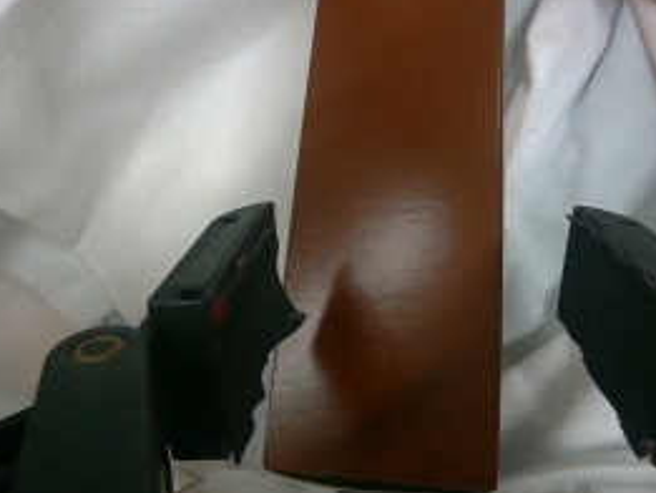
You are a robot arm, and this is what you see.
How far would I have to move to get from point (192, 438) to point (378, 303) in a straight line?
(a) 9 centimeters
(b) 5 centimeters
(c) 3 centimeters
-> b
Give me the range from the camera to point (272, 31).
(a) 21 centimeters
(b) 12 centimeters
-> a
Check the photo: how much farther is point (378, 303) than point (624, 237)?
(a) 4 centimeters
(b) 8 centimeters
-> a
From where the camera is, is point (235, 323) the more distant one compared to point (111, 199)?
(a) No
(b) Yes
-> a
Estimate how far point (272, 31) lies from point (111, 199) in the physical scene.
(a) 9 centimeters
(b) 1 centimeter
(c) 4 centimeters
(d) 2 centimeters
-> a
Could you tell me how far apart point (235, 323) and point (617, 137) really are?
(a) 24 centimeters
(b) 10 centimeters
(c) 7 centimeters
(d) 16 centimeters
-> d
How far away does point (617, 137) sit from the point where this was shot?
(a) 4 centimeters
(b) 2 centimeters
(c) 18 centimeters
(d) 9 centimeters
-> c
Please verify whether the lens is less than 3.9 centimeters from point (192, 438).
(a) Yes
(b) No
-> b
